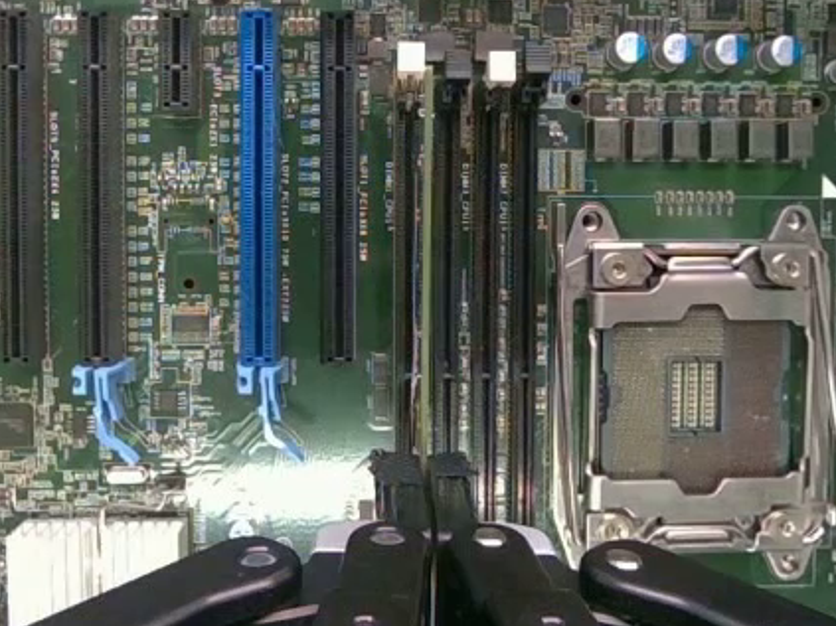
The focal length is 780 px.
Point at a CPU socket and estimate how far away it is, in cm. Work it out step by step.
Pixel: (696, 423)
Edge pixels: (700, 549), (703, 241)
Apparent span = √((703 - 700)² + (549 - 241)²) = 308 px
True span ≈ 8.3 cm
Distance from the camera = focal length · true span / apparent span = 780 · 8.3 / 308 = 21.0 cm
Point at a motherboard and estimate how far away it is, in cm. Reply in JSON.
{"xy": [269, 176], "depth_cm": 20.2}
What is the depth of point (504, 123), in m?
0.206
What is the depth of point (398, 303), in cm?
20.8
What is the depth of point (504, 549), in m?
0.107
